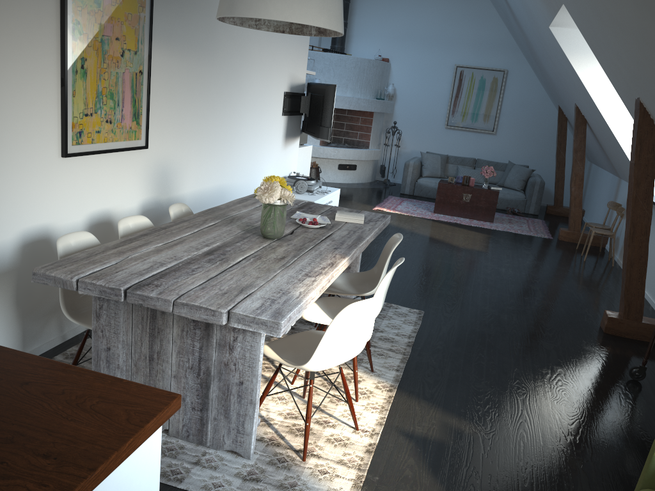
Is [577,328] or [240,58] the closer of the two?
[577,328]

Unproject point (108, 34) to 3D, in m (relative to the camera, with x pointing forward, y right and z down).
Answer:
(3.32, -1.28, -1.24)

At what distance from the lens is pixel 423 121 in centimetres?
1120

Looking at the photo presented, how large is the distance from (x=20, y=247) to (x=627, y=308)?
4.36m

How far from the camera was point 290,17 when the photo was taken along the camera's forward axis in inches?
109

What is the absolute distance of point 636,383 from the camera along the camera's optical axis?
381 centimetres

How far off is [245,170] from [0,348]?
14.1 ft

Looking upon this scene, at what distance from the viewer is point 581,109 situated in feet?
24.6

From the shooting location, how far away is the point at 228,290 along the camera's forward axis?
7.96 feet

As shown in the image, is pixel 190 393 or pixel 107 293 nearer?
pixel 107 293

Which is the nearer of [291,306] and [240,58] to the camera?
[291,306]

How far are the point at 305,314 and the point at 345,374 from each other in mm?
525

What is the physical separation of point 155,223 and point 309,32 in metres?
1.82

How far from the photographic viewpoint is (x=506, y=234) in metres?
7.93

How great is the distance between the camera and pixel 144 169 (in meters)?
3.97

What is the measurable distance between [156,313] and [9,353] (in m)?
1.09

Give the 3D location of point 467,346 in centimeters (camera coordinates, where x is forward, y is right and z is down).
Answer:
(408, 101, 72)

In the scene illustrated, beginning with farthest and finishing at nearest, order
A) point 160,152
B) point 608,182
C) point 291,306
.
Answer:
point 608,182 → point 160,152 → point 291,306

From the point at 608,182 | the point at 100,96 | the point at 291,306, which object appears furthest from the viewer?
the point at 608,182

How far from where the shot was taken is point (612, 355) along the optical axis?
421 centimetres

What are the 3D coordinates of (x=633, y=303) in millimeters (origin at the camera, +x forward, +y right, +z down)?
(4544, 2452, 469)

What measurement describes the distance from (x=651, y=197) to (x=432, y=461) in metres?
2.91

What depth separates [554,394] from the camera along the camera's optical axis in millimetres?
3516
